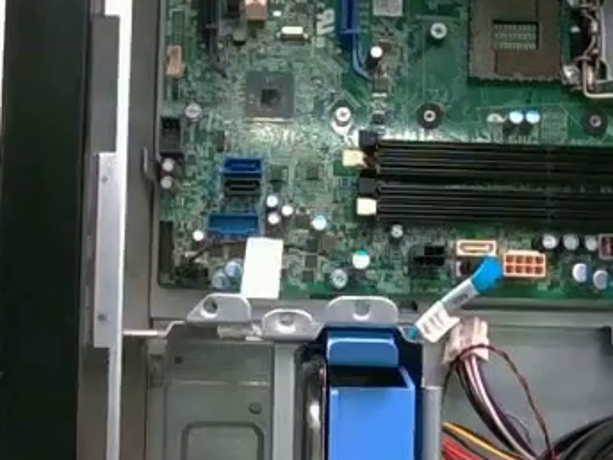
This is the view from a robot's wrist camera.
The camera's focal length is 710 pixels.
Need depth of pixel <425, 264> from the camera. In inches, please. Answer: 12.2
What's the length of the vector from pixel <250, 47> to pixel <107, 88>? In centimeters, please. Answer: 17.2
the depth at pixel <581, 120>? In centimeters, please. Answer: 33.1
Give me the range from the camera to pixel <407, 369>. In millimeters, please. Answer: 181
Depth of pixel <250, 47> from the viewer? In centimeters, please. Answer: 33.2
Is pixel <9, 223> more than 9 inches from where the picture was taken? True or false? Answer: False.
